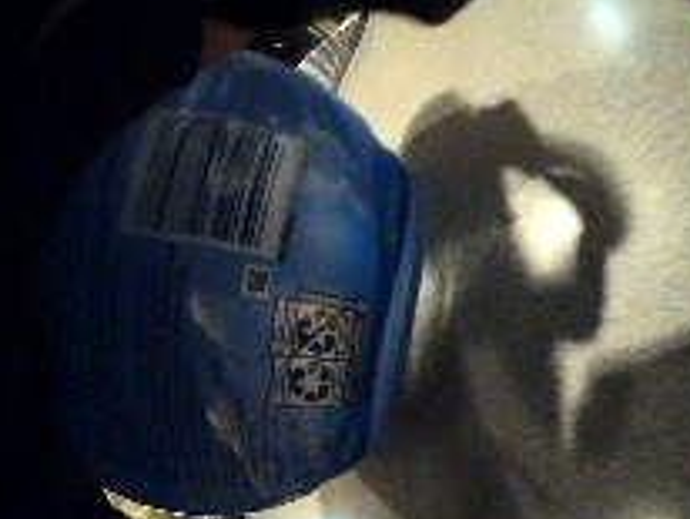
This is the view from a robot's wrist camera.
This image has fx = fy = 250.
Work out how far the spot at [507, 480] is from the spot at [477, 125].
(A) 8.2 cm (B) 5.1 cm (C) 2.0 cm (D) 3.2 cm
(A) 8.2 cm
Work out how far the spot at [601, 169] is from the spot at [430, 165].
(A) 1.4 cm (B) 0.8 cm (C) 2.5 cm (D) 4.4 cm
(D) 4.4 cm
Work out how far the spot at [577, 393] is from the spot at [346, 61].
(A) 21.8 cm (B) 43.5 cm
(A) 21.8 cm
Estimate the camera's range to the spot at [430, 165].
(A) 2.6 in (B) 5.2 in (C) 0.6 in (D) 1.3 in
(A) 2.6 in
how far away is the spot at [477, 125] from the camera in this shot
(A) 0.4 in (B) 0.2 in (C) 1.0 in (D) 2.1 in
(D) 2.1 in
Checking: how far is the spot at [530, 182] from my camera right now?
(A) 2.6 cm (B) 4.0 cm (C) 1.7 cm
(B) 4.0 cm
